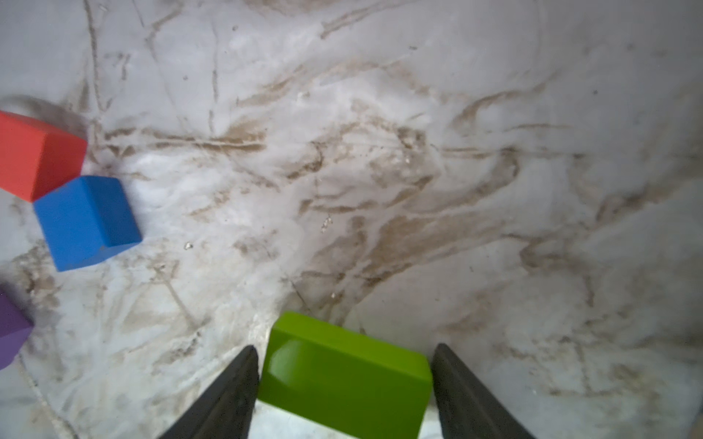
[INFO] camera depth of the green block at [342, 376]: 8.6 cm
[INFO] the point at [349, 208] camera range: 10.0 cm
[INFO] estimated depth of the point at [463, 98]: 9.2 cm
